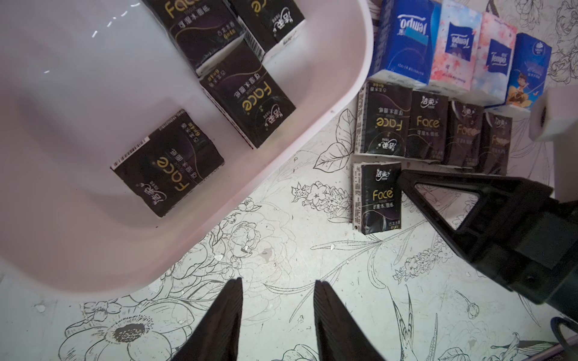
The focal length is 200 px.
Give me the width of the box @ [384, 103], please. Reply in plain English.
The span of the box @ [384, 103] from edge to edge is 5 cm.
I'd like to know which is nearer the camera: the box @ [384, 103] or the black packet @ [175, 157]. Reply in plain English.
Of the box @ [384, 103] and the black packet @ [175, 157], the shallower in depth is the black packet.
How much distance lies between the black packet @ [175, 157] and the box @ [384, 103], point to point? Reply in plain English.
The estimated distance from the box @ [384, 103] to the black packet @ [175, 157] is 18 cm.
